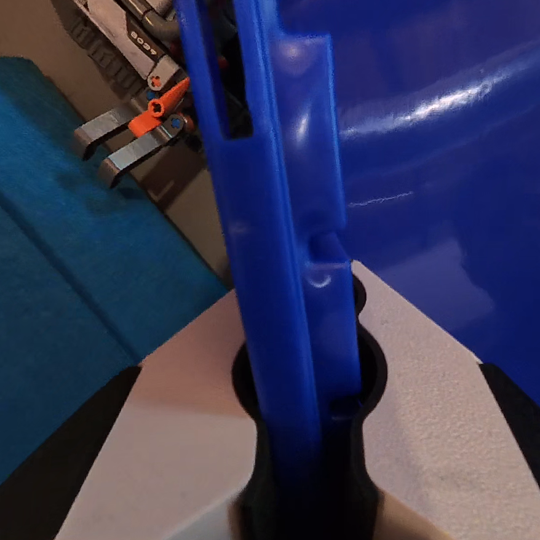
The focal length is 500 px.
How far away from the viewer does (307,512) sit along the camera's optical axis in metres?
0.084

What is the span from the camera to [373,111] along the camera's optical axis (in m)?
0.159

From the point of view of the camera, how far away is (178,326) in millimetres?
234

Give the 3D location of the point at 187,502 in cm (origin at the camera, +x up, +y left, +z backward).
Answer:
(-3.3, 1.1, -6.7)

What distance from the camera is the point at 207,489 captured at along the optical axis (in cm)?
6.9

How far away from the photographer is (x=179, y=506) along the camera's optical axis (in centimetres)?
6.6

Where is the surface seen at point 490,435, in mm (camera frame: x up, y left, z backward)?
(-27, -35, -74)

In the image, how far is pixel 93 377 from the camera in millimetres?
167

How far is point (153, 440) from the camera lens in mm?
78

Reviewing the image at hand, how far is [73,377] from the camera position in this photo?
0.161m

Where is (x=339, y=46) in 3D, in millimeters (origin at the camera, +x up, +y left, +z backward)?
(64, -21, -151)

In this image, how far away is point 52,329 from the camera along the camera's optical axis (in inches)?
6.64
